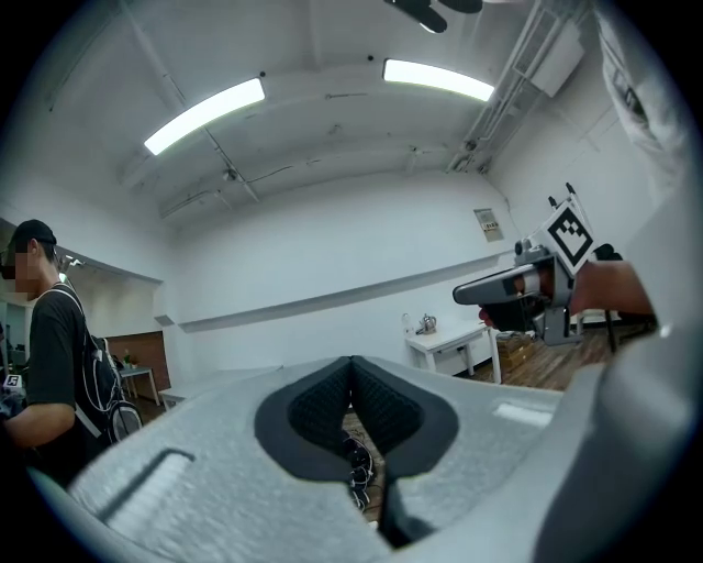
Question: Checking: how far is the spot at pixel [500, 295] from my camera right now? Give it in m.
Answer: 0.15

Question: How far back from the lens is the spot at pixel [409, 238]? Give it in m.
Answer: 2.04

Question: Please verify whether the lens is less than 1 m from the spot at pixel [415, 362].
Answer: no

Question: Range to the spot at pixel [321, 238]? Give it in m.
Answer: 2.03

Question: So is the spot at pixel [469, 234] further from the camera than 3.6 m, would you say?
Answer: no

Question: In the actual world, the spot at pixel [500, 295] is how far from the spot at pixel [415, 362]? Give it in m.
Answer: 2.06

Question: Tell me if the spot at pixel [352, 338] is nearer to the camera than 0.9 m.
Answer: no

Question: How far do you reckon the spot at pixel [409, 238] is from the spot at pixel [469, 234]? Give it in m.
Answer: 0.97

